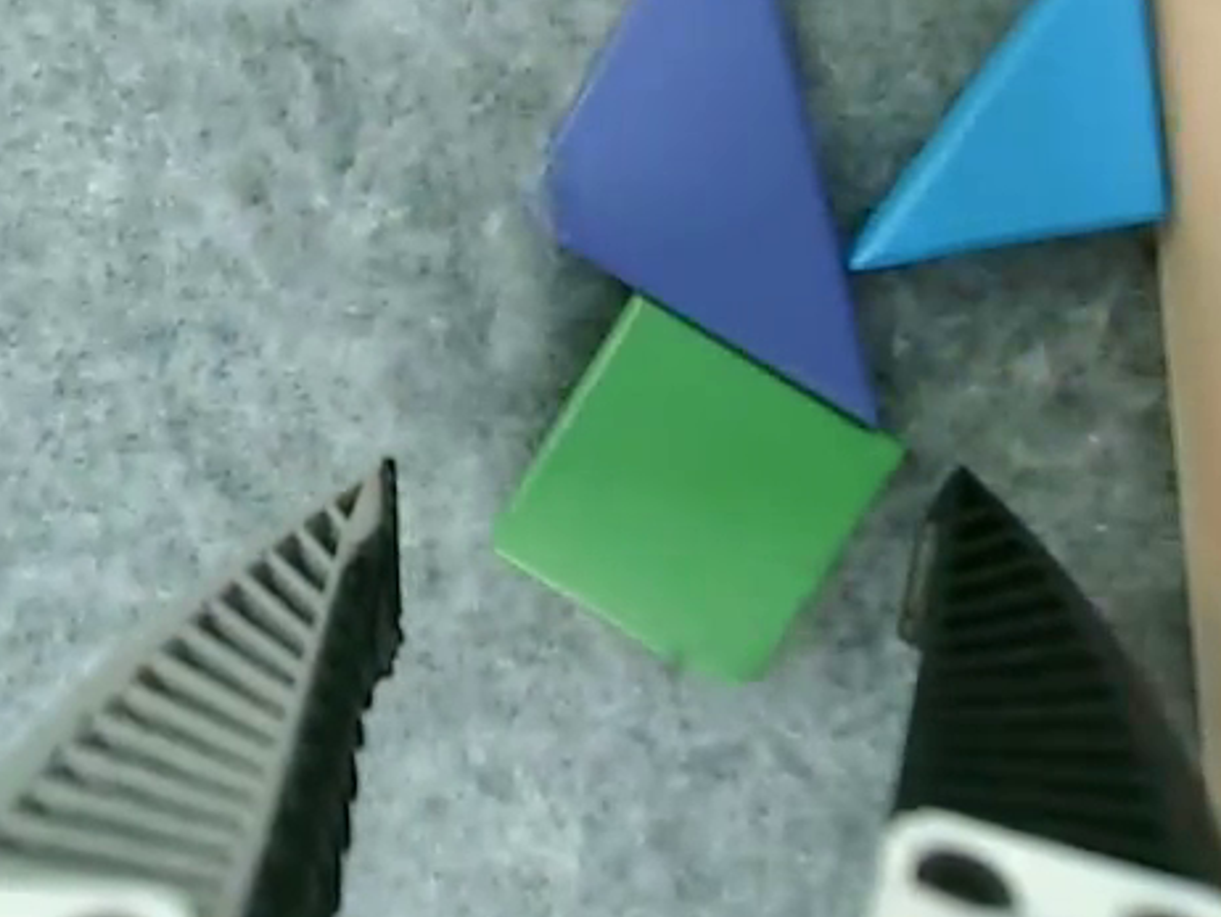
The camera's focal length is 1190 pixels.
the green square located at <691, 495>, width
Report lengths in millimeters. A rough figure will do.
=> 36
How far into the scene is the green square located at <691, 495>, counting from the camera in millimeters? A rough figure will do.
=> 138
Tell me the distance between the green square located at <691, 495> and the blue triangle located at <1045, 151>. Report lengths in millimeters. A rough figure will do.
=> 54
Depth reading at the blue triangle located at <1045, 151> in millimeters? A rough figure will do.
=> 131
